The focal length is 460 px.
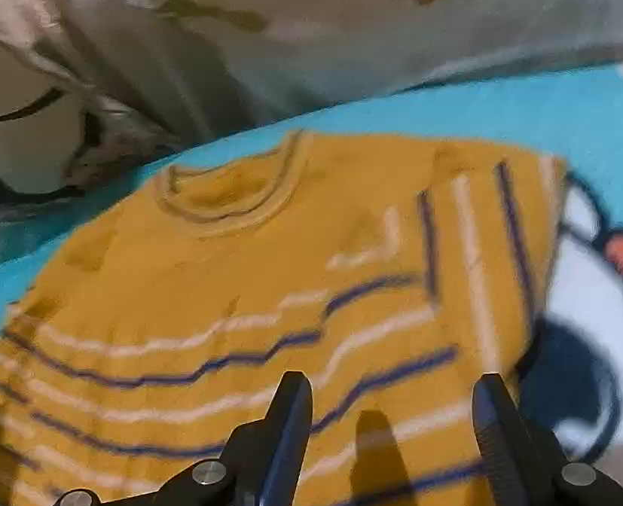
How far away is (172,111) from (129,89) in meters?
0.052

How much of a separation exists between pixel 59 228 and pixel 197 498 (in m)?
0.480

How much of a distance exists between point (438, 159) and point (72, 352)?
0.911 feet

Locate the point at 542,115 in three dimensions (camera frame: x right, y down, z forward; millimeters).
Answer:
(132, -82, 237)

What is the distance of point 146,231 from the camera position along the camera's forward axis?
0.340m

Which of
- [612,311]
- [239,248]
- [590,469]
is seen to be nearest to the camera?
[590,469]

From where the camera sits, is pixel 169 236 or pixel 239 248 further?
pixel 169 236

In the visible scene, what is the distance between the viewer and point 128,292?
1.047 feet

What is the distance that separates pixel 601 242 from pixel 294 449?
174 mm

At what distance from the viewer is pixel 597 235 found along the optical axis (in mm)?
188

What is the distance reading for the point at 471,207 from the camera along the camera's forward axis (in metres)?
0.197

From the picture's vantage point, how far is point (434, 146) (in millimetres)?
240

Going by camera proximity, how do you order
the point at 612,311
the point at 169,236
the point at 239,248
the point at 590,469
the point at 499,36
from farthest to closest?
the point at 169,236
the point at 239,248
the point at 499,36
the point at 612,311
the point at 590,469

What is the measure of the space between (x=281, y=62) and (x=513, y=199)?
0.199 meters

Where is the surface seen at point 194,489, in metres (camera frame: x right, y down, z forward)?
(-0.022, 0.041, 0.072)

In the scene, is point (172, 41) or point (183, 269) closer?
point (183, 269)

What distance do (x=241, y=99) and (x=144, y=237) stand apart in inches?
6.28

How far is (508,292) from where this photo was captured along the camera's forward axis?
166 millimetres

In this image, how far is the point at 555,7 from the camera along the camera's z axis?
0.208 metres

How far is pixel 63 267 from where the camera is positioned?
0.363m

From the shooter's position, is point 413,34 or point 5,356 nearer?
point 413,34

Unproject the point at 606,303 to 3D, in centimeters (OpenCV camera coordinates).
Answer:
(12.6, 2.2, 17.0)

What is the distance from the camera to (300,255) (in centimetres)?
26.0
